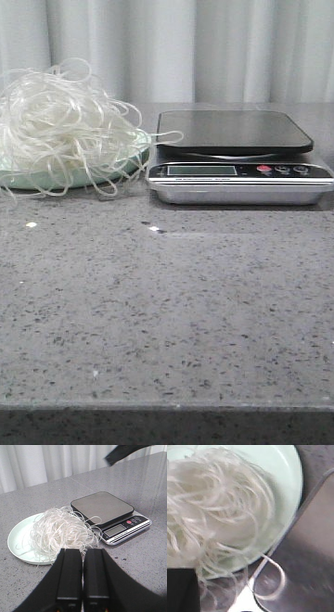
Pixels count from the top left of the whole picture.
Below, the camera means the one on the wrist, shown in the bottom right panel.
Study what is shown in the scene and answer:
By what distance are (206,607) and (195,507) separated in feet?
0.310

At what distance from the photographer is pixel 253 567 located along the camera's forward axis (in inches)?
12.59

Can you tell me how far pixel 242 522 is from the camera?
29.3 cm

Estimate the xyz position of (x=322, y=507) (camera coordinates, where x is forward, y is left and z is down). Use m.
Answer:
(0.291, -0.061, -0.017)

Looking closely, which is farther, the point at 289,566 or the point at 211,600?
the point at 211,600

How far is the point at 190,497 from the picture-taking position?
28.1 cm

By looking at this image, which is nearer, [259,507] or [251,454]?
[259,507]

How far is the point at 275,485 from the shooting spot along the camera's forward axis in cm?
34.4

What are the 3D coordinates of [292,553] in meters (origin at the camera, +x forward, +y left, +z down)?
(0.284, -0.034, 0.021)

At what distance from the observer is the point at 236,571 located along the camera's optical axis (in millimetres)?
322

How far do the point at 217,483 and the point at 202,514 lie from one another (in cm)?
2.9

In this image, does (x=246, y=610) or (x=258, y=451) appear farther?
(x=258, y=451)

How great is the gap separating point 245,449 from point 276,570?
0.482ft

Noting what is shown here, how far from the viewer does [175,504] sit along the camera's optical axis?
0.278 metres

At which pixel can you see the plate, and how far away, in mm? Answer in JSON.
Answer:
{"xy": [277, 451], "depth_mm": 353}

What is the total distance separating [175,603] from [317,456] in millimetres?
289

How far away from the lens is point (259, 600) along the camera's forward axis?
0.916 feet

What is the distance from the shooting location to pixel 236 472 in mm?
300
